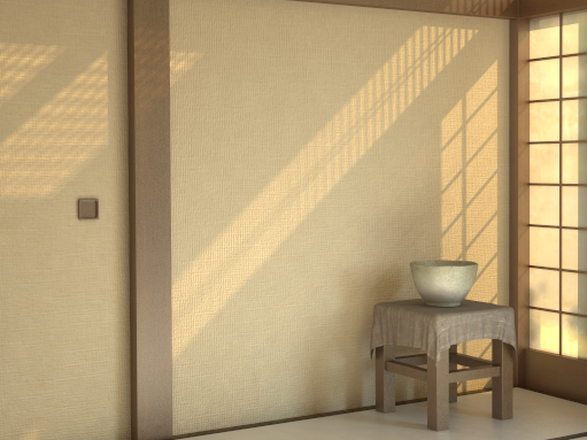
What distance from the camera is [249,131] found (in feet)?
17.4

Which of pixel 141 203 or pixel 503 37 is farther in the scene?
pixel 503 37

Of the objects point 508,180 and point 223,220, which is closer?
point 223,220

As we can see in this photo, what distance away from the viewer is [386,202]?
578cm

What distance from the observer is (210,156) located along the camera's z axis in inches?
204

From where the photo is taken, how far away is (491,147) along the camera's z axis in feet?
20.3

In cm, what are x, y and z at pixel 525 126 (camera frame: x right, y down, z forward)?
(140, -57, 622)

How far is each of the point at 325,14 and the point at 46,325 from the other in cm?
222

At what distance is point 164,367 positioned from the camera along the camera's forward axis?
5.01m

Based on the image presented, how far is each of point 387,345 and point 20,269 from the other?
203 cm

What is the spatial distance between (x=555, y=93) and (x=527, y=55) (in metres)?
0.32

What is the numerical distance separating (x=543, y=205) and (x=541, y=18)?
3.65 ft

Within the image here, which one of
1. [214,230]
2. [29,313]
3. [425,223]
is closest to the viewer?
[29,313]

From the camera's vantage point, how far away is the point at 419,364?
5703mm

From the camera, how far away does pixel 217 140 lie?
519cm

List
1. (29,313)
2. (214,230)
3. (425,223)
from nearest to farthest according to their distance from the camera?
(29,313), (214,230), (425,223)

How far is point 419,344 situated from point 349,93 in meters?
1.42

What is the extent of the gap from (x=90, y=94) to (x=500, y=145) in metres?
2.63

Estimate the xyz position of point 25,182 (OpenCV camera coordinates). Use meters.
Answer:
(-1.24, -0.18, 4.67)

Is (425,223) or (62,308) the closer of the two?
(62,308)

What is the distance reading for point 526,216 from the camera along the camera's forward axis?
6.26 meters

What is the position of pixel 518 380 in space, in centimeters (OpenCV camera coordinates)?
(136, 97, 628)

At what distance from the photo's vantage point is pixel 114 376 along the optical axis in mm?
4956
